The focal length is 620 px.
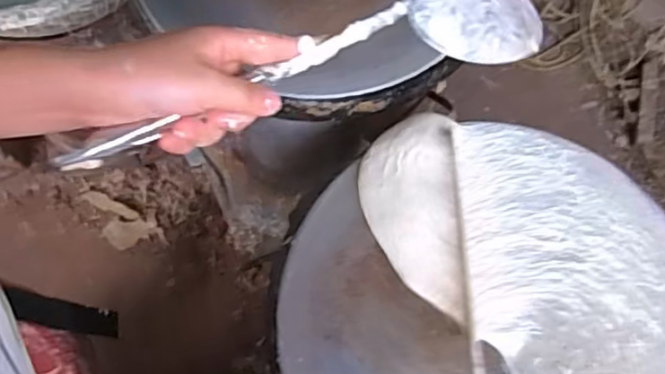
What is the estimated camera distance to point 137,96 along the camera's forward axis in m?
0.358

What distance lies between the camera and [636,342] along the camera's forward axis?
1.698 ft

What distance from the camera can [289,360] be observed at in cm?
49.5

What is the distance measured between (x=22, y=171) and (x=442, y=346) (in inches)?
47.46

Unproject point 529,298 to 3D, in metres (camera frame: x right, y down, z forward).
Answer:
(0.166, 0.095, 0.521)

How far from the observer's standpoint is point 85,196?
1.393m

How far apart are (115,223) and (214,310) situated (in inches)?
12.01

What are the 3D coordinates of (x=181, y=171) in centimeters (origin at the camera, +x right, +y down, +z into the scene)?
(-33.9, -3.2, 138.9)

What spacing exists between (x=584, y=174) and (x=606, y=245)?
69 millimetres

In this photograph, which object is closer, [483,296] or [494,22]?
[494,22]

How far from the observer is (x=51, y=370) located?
499mm

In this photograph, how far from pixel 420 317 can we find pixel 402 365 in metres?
0.042

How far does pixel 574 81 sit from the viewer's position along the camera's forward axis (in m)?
1.597

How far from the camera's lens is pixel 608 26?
1.606m

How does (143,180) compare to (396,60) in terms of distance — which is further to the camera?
(143,180)

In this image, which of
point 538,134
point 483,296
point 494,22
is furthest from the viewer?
point 538,134

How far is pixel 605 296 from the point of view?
0.529 meters

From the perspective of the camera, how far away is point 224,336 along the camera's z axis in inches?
51.25

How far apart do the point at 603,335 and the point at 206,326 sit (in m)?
0.958

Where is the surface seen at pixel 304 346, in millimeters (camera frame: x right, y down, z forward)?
(-23, 132, 499)

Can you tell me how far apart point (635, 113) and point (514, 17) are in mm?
1210

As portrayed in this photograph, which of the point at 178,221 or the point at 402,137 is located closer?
the point at 402,137

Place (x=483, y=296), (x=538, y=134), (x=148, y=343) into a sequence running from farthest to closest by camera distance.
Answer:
1. (x=148, y=343)
2. (x=538, y=134)
3. (x=483, y=296)
